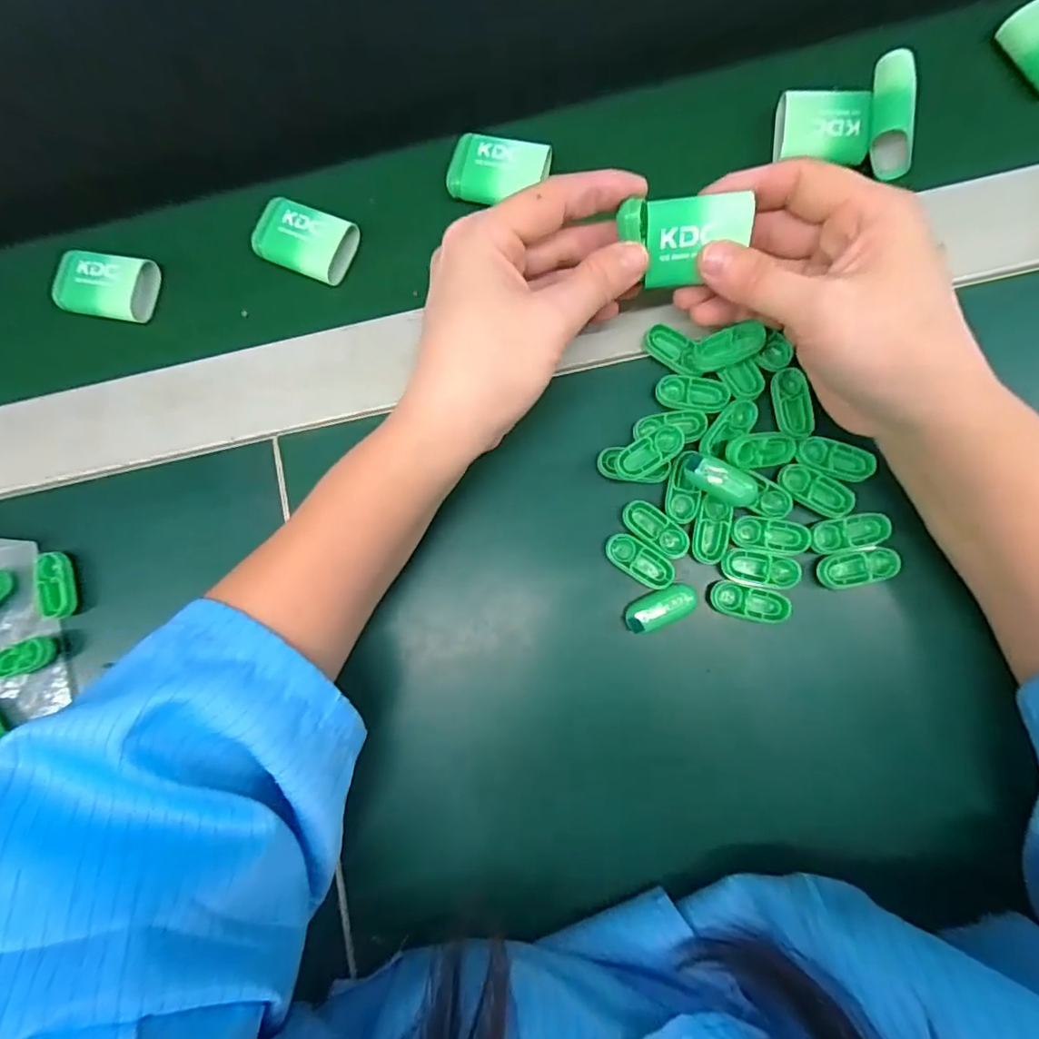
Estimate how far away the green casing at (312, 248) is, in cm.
29.9
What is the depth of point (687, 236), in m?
0.224
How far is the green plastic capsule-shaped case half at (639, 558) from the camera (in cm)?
25.7
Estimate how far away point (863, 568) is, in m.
0.246
